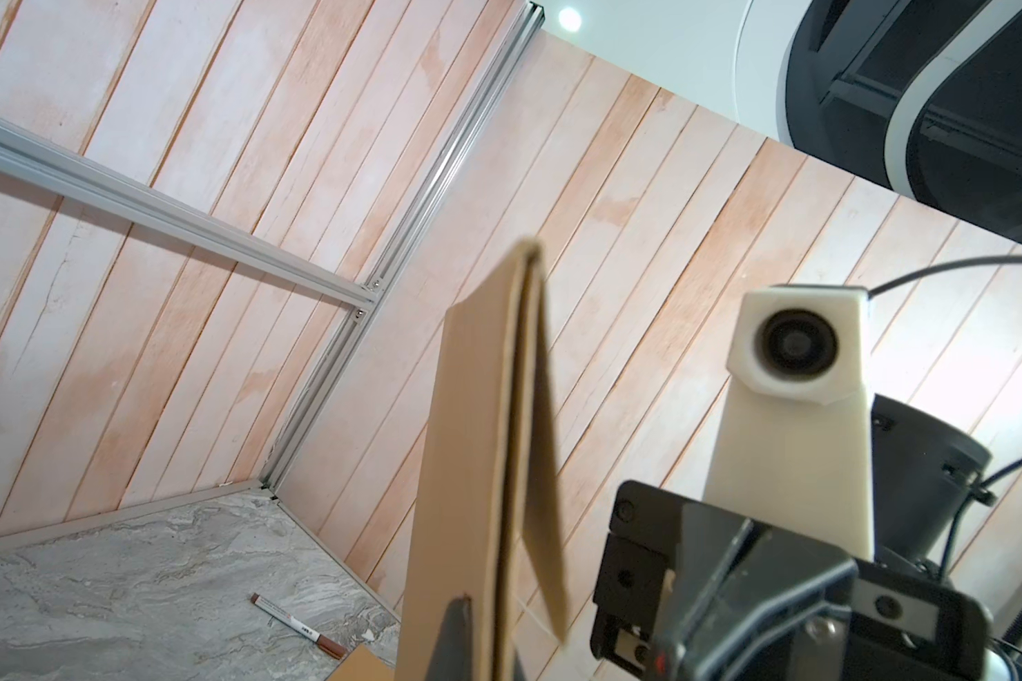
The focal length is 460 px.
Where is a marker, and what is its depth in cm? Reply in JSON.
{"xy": [331, 647], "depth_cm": 60.0}
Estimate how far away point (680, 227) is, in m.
0.761
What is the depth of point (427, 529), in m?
0.128
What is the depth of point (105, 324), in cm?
49.8
